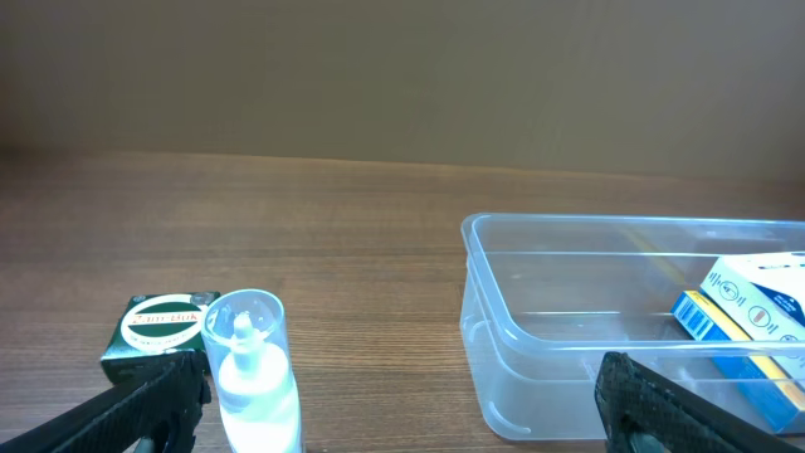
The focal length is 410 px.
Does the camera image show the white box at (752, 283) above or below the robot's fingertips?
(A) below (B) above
B
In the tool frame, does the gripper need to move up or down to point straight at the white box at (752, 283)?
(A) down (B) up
A
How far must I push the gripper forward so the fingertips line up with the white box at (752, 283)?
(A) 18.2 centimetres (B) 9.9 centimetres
A
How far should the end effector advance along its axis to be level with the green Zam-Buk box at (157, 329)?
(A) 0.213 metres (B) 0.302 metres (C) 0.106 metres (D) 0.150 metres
D
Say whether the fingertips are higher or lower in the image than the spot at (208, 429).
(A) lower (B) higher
B
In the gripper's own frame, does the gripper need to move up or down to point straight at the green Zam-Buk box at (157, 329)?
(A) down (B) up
A
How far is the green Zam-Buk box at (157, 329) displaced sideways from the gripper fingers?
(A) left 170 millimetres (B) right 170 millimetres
A
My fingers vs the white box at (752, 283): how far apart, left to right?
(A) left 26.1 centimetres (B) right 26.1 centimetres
B
